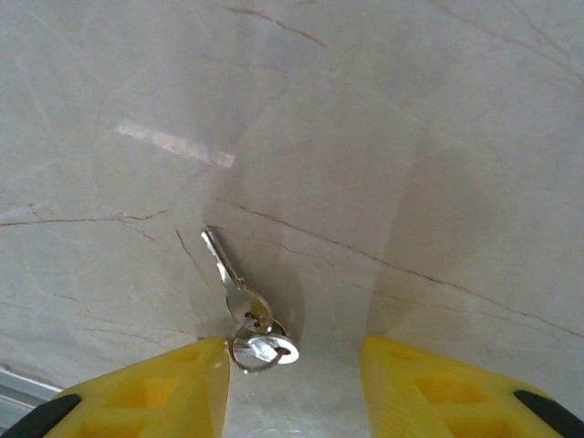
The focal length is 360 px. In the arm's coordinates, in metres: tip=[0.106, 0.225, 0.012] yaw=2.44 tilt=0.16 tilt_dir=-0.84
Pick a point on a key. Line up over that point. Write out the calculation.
Key: pixel (225, 270)
Spot straight below the gripper: (294, 352)
Offset right in the picture ≈ -0.016 m
Offset up in the picture ≈ 0.023 m
Picture right, in the arm's axes = (cos(yaw), sin(yaw)) = (cos(2.44), sin(2.44)) = (-0.764, 0.645)
Picture up, in the arm's axes = (-sin(yaw), cos(yaw)) = (-0.645, -0.764)
Move = offset right × picture right + offset up × picture up = -0.016 × (-0.764, 0.645) + 0.023 × (-0.645, -0.764) = (-0.003, -0.028) m
Goal = tip + move = (0.106, 0.225) + (-0.003, -0.028) = (0.103, 0.197) m
Length of the move = √((-0.003)² + (-0.028)²) = 0.028 m
Lined up already (within 0.02 m)? 0.028 ≥ 0.02, so no
